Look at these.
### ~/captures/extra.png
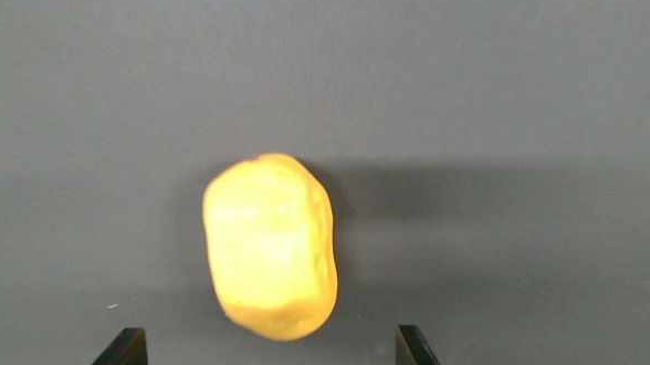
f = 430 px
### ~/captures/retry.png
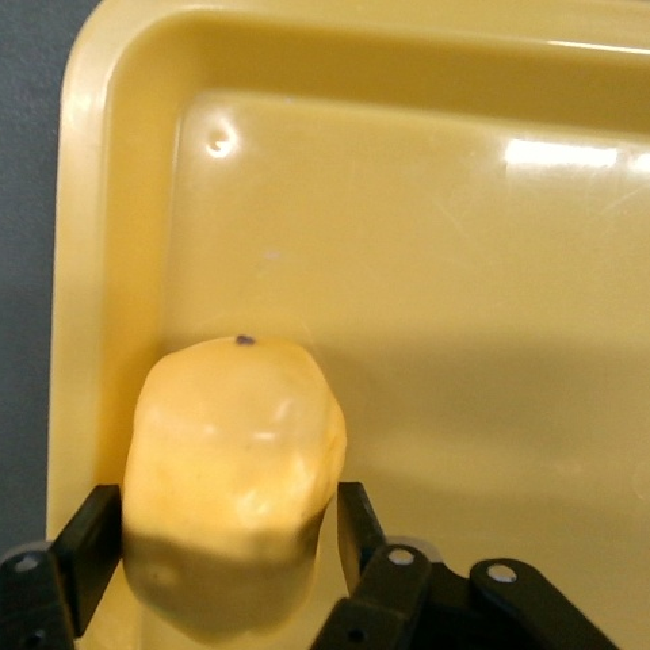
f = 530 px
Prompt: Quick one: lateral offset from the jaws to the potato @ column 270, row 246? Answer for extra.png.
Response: left 2 millimeters

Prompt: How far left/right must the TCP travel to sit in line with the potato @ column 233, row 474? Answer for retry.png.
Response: right 3 millimeters

